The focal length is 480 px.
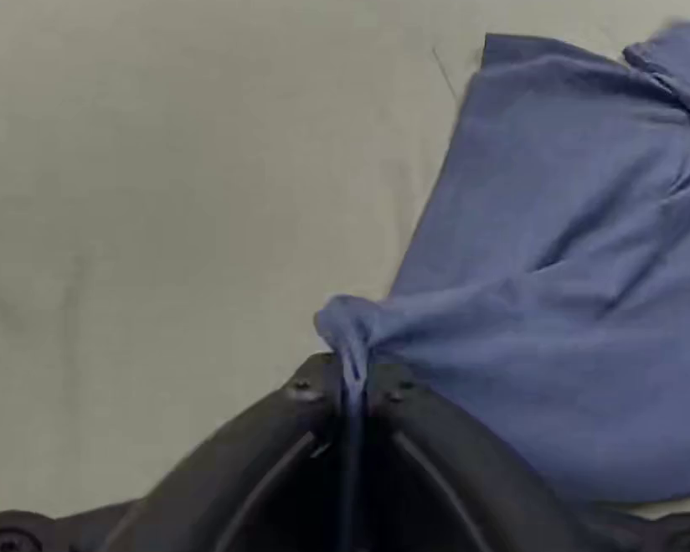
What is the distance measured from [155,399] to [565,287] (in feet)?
0.703

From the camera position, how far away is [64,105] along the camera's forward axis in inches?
14.12

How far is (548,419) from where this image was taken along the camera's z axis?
0.176 m

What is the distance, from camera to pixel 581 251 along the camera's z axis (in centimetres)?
25.2

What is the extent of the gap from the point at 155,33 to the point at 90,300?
0.314 meters

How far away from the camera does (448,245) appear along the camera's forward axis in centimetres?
26.6

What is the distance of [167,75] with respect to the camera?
37.7cm

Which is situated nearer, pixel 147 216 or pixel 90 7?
pixel 147 216

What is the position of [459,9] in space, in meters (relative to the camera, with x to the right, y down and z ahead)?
(0.123, -0.274, 0.434)

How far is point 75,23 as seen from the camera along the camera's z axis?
452mm

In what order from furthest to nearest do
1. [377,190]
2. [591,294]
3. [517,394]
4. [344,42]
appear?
[344,42], [377,190], [591,294], [517,394]

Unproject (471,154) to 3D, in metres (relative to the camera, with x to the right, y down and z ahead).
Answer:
(0.086, -0.080, 0.307)

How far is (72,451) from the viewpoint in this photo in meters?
0.212

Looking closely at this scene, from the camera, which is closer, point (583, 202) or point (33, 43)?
point (583, 202)

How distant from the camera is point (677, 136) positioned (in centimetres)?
30.0

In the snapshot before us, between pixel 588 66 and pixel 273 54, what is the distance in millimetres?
279

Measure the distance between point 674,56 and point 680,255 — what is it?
0.252 m

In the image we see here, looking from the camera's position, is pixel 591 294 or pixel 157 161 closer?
pixel 591 294

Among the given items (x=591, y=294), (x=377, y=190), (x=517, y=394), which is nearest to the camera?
(x=517, y=394)

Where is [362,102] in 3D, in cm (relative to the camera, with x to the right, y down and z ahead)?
(1.3, -13.2, 34.6)

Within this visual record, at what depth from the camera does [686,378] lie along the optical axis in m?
0.179

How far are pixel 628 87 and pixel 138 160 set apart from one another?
39.6 centimetres

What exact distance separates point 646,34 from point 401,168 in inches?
14.66
